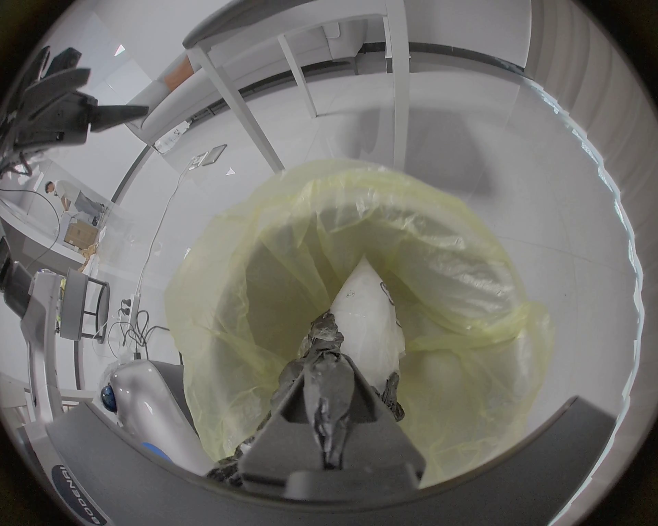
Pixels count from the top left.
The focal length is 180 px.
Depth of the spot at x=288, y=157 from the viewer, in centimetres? Roughly 54.7 centimetres.
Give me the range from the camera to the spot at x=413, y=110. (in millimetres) Estimated at 493 millimetres.
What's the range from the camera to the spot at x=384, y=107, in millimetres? 533 millimetres or so.
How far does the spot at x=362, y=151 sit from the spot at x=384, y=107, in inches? roughly 12.0 inches
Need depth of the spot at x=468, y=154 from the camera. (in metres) The depth is 0.378 metres.
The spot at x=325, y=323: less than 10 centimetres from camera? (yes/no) No.
